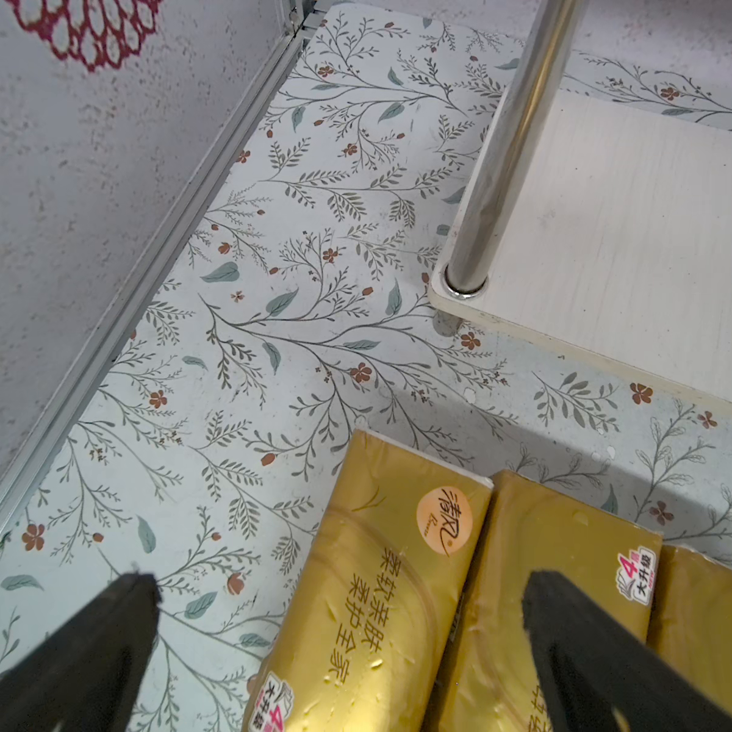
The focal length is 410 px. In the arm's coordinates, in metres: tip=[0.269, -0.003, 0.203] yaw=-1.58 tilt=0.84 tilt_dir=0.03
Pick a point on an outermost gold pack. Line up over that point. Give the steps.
Outermost gold pack: at (349, 669)
Going straight down, the gripper lands at: (363, 561)
Offset right in the image ≈ -0.008 m
Offset up in the image ≈ -0.043 m
Image right, in the arm's axes = (cos(yaw), sin(yaw)) = (cos(-1.58), sin(-1.58)) = (-0.009, -1.000)
Image up, in the arm's axes = (-sin(yaw), cos(yaw)) = (1.000, -0.009)
Move = offset right × image right + offset up × image up = -0.008 × (-0.009, -1.000) + (-0.043) × (1.000, -0.009) = (-0.043, 0.008) m
New position = tip + move = (0.269, -0.003) + (-0.043, 0.008) = (0.226, 0.005) m
Distance to move = √((-0.043)² + 0.008²) = 0.044 m
Lined up to begin with (within 0.02 m)? 0.044 ≥ 0.02, so no
